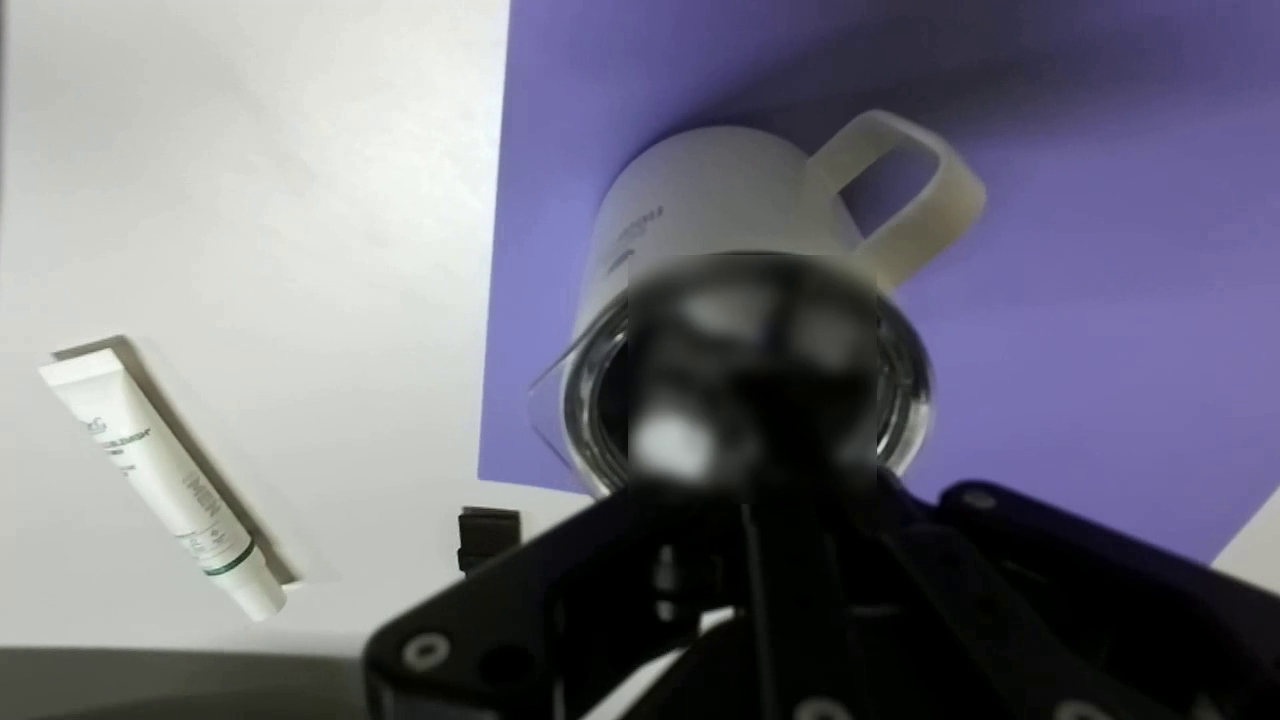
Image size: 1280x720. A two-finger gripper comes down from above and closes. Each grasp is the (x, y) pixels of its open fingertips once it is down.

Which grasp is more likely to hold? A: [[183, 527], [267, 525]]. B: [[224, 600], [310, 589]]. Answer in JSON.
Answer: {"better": "A", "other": "off_balance"}

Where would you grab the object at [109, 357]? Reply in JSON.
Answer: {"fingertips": [[56, 433], [237, 436]]}

